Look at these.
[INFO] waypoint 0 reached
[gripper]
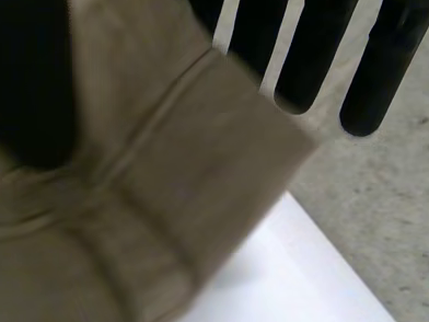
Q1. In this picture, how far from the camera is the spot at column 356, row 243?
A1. About 44.5 cm.

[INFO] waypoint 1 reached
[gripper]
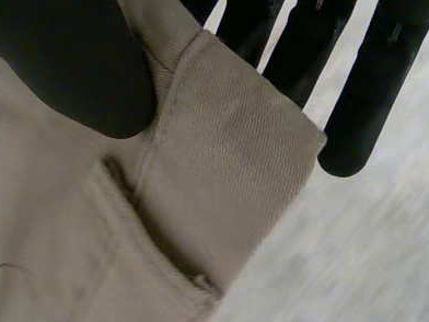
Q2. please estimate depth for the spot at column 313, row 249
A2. That's 51.0 cm.

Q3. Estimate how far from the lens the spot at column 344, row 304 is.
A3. Maybe 48.5 cm.

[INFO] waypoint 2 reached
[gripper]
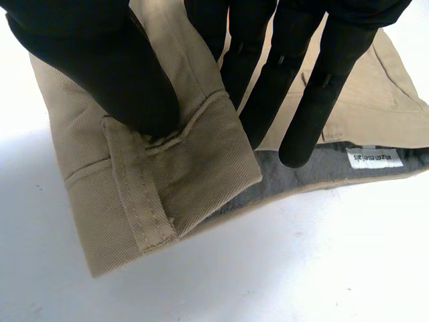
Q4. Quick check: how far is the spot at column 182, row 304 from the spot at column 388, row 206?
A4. About 17.7 cm.

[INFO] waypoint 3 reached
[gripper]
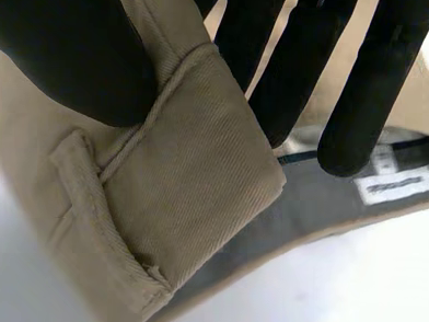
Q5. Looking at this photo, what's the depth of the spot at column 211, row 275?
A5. Maybe 19.2 cm.

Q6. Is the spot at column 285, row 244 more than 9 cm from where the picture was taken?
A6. Yep

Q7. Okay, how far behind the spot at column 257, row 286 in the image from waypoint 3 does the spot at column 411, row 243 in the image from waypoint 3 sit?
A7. Close to 6.3 cm.

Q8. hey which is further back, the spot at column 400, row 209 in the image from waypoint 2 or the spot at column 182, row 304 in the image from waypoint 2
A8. The spot at column 400, row 209 in the image from waypoint 2 is farther.

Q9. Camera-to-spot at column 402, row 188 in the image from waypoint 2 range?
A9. I'd say 22.0 cm.

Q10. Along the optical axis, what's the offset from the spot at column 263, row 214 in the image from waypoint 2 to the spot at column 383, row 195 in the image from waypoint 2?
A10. About 5.0 cm further away.

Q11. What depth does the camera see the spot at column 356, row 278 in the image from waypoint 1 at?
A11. The camera is 49.3 cm from the spot at column 356, row 278 in the image from waypoint 1.

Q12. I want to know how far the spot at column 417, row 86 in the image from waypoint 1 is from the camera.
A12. 55.8 cm from the camera.

